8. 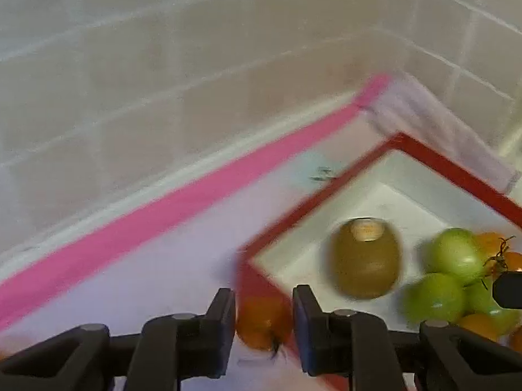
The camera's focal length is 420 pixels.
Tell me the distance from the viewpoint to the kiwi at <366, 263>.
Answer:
305 mm
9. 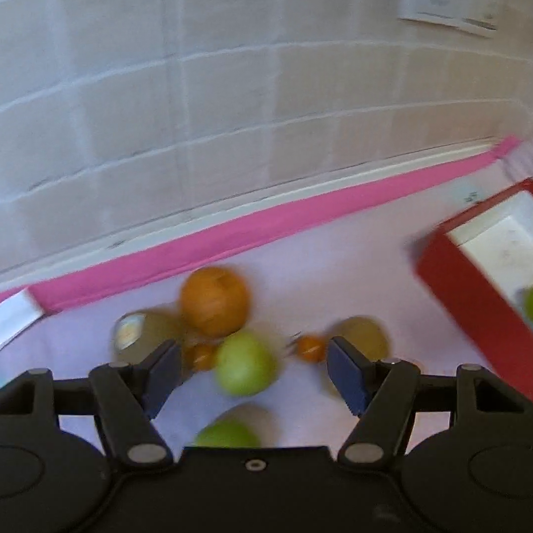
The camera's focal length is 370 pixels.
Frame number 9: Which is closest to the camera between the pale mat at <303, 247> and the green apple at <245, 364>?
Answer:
The green apple
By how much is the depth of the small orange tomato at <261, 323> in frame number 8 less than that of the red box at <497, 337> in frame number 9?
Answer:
137 mm
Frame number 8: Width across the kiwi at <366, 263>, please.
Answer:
60 mm
